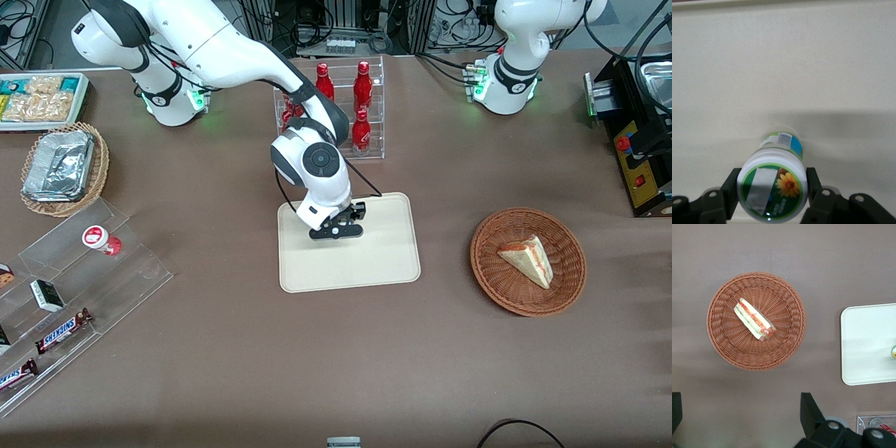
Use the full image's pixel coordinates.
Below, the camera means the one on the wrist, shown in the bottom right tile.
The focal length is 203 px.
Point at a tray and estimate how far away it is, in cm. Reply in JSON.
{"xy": [870, 339], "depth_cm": 63.3}
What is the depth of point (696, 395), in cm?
65.6
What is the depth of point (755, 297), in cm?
60.0
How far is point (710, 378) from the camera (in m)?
0.65
